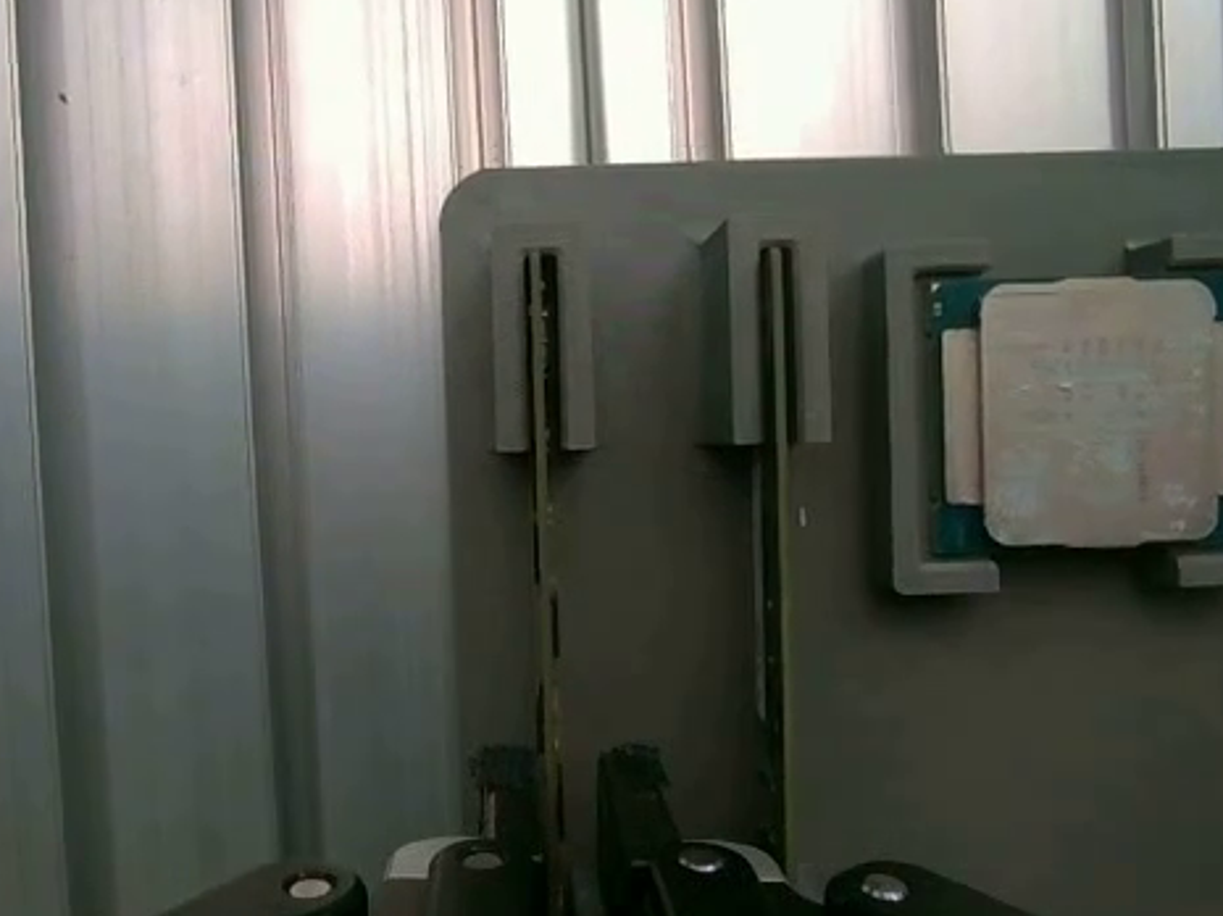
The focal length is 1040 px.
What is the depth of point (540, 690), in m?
0.175
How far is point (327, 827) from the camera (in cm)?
18.8
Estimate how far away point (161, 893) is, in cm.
19.0
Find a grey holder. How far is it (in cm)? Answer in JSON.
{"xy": [664, 680], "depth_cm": 18.1}
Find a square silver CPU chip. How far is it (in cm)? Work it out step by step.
Location: (1098, 411)
Edge pixels: (1105, 277), (1112, 545)
Size in the image = sqrt((1112 - 1105)^2 + (545 - 277)^2) = 268 px
Physical size ≈ 4.3 cm
Distance from the camera = focal length * physical size / size in the image = 1040 * 4.3 / 268 = 16.7 cm
